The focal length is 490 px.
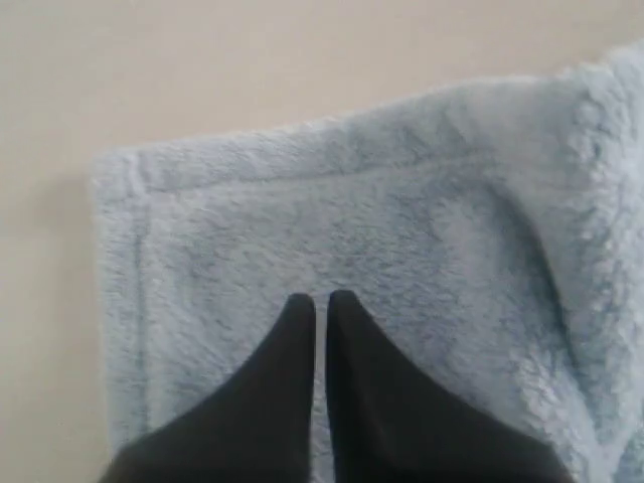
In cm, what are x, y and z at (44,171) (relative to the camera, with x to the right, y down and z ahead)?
(-9.9, -1.7, 18.0)

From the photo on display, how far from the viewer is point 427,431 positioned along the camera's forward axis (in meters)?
0.060

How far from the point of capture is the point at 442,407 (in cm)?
6.8

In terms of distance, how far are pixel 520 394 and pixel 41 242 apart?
159 mm

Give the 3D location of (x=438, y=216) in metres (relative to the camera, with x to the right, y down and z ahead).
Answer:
(0.036, -0.001, 0.150)

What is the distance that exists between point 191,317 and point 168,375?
18 millimetres

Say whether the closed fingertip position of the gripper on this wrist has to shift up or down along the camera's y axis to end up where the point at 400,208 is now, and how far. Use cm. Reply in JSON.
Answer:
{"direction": "up", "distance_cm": 3.5}

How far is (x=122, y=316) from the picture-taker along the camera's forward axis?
159 mm

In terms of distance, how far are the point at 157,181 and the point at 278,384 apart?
0.112 m

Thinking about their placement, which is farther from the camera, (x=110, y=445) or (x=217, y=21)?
(x=217, y=21)

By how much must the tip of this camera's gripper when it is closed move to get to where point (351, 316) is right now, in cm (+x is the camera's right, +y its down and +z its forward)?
(0.5, -1.2, -1.9)

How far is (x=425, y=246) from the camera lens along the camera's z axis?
14.8 centimetres

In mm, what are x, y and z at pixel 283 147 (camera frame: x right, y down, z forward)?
(-12, -24, 163)

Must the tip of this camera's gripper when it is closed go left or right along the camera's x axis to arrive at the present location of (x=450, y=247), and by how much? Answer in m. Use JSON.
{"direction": "right", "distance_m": 0.037}

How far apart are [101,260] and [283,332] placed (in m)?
0.099

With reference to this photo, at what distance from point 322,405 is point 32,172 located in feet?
0.430

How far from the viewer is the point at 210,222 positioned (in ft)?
0.533

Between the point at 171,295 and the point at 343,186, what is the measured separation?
0.212 ft

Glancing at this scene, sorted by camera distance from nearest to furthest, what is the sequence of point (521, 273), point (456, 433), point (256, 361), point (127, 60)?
point (456, 433)
point (256, 361)
point (521, 273)
point (127, 60)

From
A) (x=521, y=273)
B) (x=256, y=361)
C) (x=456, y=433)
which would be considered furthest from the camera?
(x=521, y=273)

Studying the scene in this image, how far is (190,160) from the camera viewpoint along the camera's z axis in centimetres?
16.7

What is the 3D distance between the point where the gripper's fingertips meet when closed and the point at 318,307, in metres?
0.020

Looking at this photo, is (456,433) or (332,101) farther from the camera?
(332,101)

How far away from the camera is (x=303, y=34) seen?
0.173 m

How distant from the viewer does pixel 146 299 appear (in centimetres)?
15.9

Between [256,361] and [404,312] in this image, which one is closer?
[256,361]

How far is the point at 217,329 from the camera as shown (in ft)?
0.501
